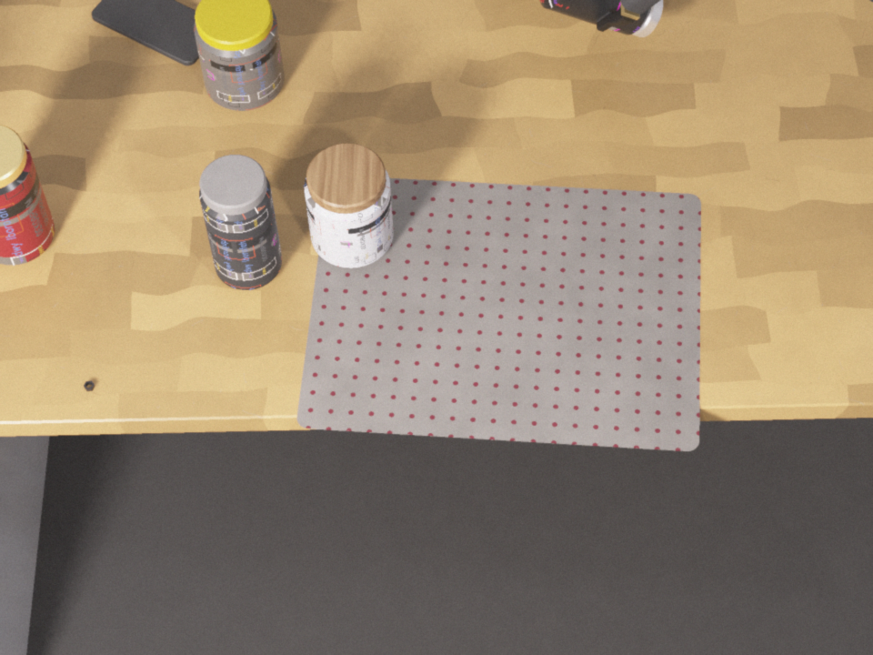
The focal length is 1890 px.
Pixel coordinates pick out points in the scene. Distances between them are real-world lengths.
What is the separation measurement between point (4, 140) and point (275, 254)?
29.3 centimetres

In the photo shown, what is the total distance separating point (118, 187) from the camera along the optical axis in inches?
80.17

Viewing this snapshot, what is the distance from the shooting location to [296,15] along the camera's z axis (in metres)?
2.16

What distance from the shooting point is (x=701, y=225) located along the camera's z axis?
6.546ft

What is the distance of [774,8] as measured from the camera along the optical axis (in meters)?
2.15

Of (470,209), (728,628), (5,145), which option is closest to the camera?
(5,145)

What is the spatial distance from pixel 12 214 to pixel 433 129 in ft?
1.53

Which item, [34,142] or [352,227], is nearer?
[352,227]

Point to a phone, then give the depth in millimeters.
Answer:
[153,25], 2142 millimeters

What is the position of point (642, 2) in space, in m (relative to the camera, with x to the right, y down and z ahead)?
(0.214, -0.338, 1.965)

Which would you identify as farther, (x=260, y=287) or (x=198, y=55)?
(x=198, y=55)

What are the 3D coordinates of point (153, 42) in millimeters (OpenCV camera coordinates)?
(-319, -322, 2130)

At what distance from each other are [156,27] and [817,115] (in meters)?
0.75

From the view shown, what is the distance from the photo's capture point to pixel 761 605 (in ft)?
9.01

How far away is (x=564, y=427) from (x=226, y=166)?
1.383 ft

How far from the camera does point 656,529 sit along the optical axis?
9.228 ft

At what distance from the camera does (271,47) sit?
2.02 m

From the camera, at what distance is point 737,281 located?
1.96 meters
